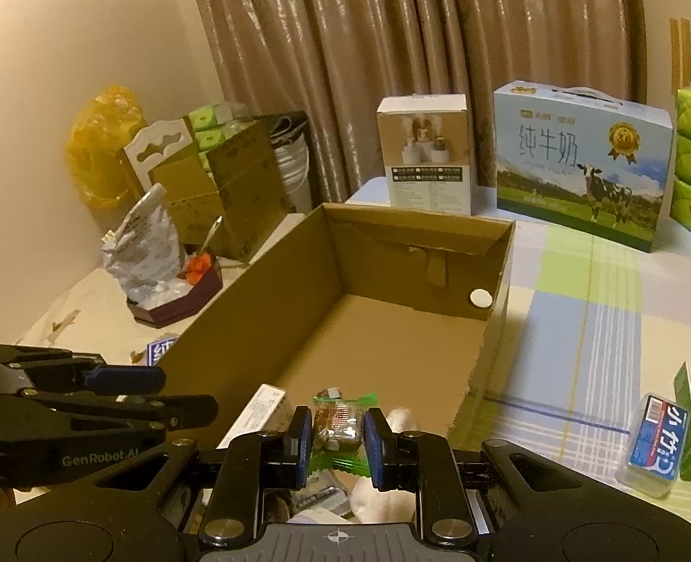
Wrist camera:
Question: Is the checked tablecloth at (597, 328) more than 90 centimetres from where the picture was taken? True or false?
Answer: False

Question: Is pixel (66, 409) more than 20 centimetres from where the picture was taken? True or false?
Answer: False

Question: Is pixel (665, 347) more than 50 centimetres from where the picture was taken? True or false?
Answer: False

